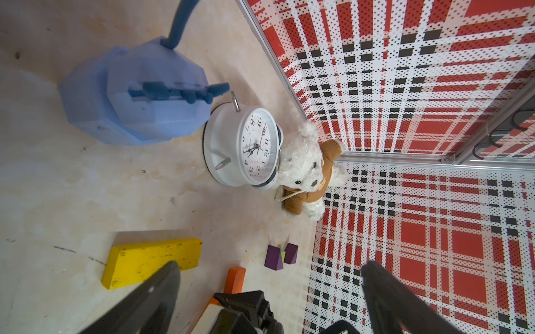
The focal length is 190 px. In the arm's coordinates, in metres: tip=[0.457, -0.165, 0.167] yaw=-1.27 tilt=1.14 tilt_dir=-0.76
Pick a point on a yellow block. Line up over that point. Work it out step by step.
Yellow block: pixel (136, 260)
Going straight down, the gripper lands at: (119, 226)
Gap right in the image ≈ 0.007 m
Gap up in the image ≈ -0.028 m
Image right, in the arm's axes = (cos(yaw), sin(yaw)) = (cos(-1.27), sin(-1.27)) = (0.296, -0.955)
Image up, in the arm's axes = (-sin(yaw), cos(yaw)) = (0.955, 0.296)
Move = gap right * image right + gap up * image up = 0.007 * (0.296, -0.955) + (-0.028) * (0.955, 0.296) = (-0.025, -0.015) m
New position = tip + move = (0.457, -0.165) + (-0.025, -0.015) = (0.432, -0.180) m
Length of the move = sqrt((-0.025)^2 + (-0.015)^2) = 0.029 m
Lined up before the move (within 0.02 m)? 0.029 >= 0.02, so no
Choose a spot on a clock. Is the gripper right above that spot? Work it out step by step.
Clock: pixel (242, 136)
Going straight down, the gripper lands at: (119, 226)
Gap right in the image ≈ 0.099 m
Gap up in the image ≈ 0.081 m
Image right, in the arm's axes = (cos(yaw), sin(yaw)) = (cos(-1.27), sin(-1.27)) = (0.296, -0.955)
Image up, in the arm's axes = (-sin(yaw), cos(yaw)) = (0.955, 0.296)
Move = gap right * image right + gap up * image up = 0.099 * (0.296, -0.955) + 0.081 * (0.955, 0.296) = (0.107, -0.071) m
New position = tip + move = (0.457, -0.165) + (0.107, -0.071) = (0.564, -0.236) m
Length of the move = sqrt(0.107^2 + (-0.071)^2) = 0.128 m
Lined up (within 0.02 m)? 0.128 >= 0.02, so no
